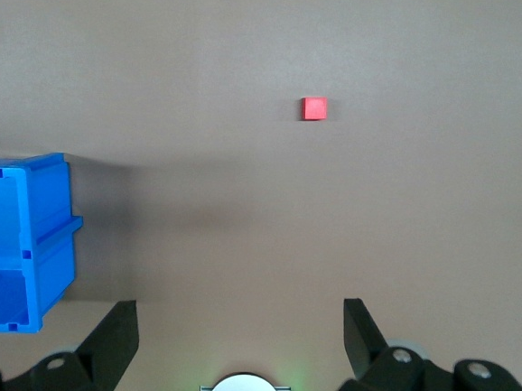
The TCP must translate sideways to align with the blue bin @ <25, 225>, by 311 mm to the left.
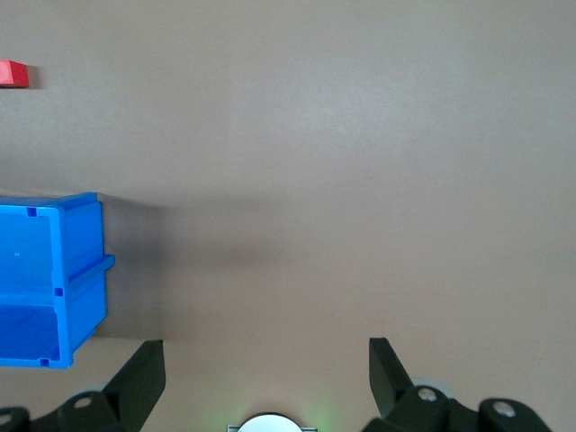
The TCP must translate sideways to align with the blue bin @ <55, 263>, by 313 mm to the left.
